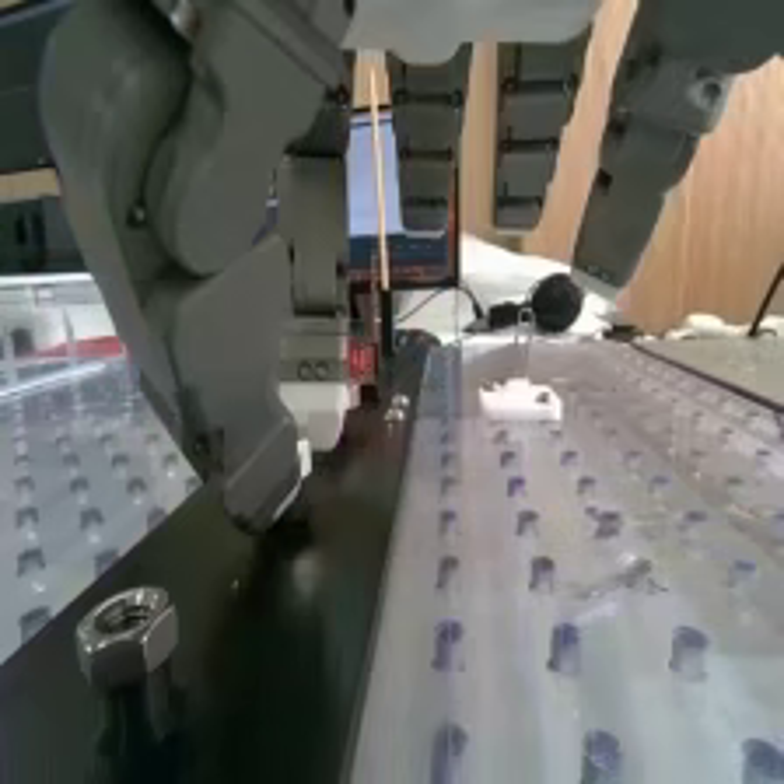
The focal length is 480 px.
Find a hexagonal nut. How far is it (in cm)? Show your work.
Pixel: (127, 635)
Edges: (108, 599), (145, 674)
Apparent size = sqrt((145 - 108)**2 + (674 - 599)**2) = 84 px
True size ~ 1.3 cm
Distance = focal length * true size / apparent size = 480 * 1.3 / 84 = 7.4 cm
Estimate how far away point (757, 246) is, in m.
2.600
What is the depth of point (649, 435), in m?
0.209
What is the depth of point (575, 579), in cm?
11.9
